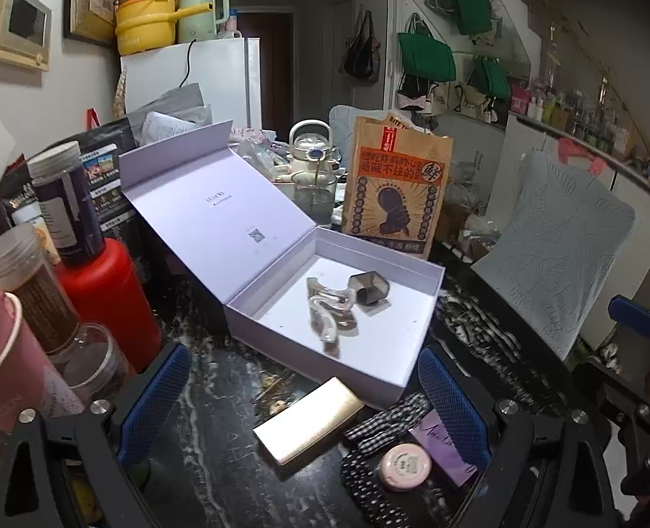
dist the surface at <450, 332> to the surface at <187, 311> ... 37.8 cm
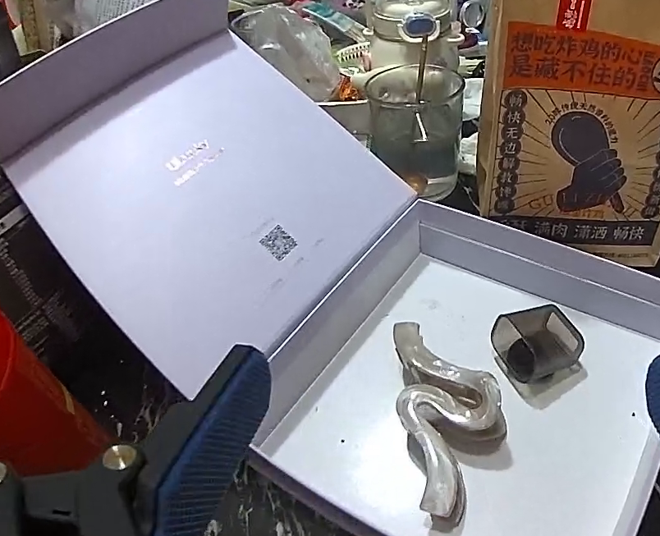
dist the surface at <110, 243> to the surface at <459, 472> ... 24.3 cm
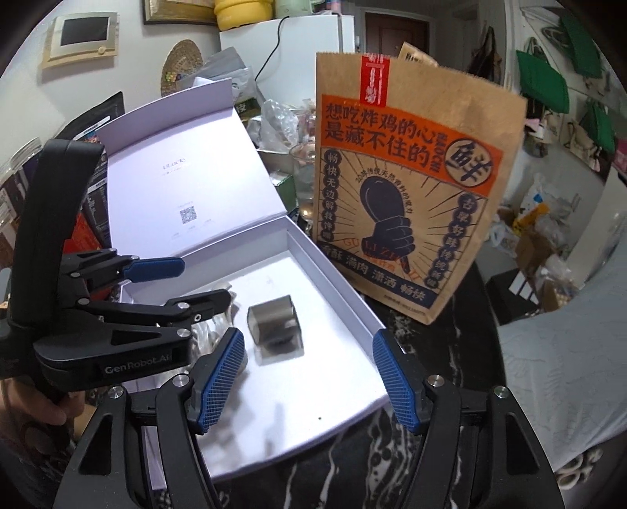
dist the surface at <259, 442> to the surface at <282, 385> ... 5.8 cm
